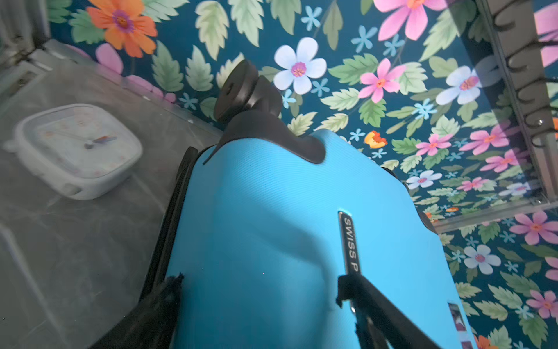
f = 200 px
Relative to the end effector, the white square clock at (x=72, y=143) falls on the left.
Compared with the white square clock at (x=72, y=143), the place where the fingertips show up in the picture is lower.
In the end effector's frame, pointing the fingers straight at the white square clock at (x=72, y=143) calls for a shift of 20.7 centimeters left and 2.3 centimeters up.
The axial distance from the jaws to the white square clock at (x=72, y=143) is 14.3 centimeters.
